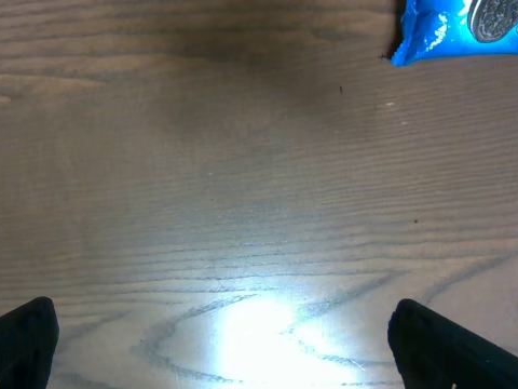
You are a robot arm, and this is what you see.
Prompt: Side offset from my fingertips to the blue packet at (451, 27)?
(a) 6.2in left
(b) 6.2in right
Response: b

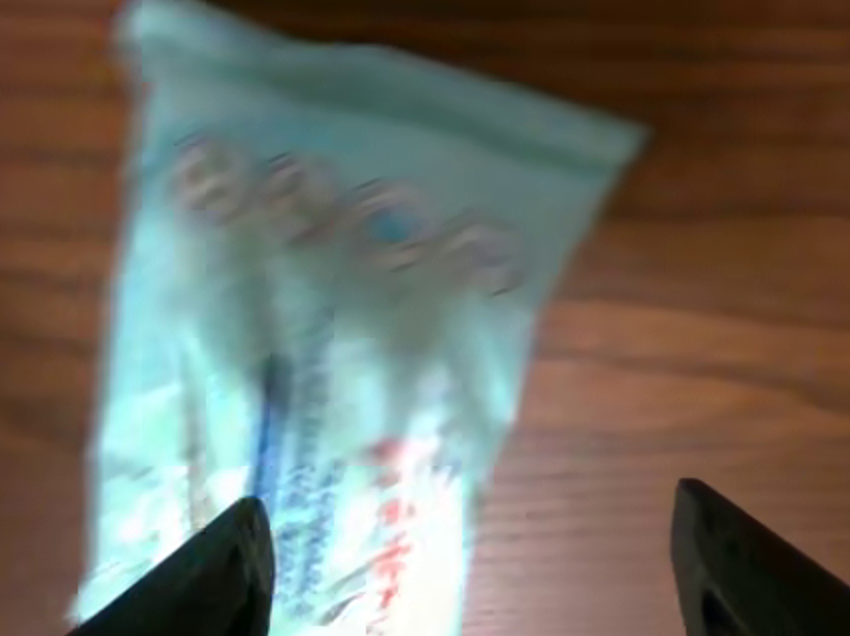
Prompt: Side offset from my fingertips to the packet at (367, 187) in inches?
Response: 0.7in left.

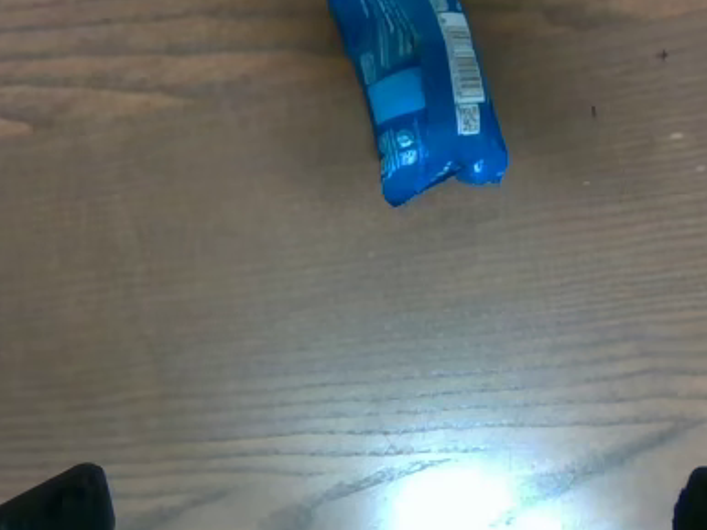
Prompt: Side offset from my fingertips to the barcode at (455, 32)?
(a) 1.0in right
(b) 1.0in left
Response: a

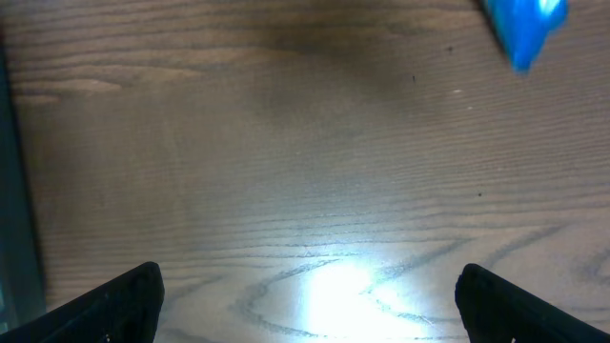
Prompt: Side offset from my fingertips to the blue packet at (526, 19)?
(a) 6.7in right
(b) 6.7in left
Response: a

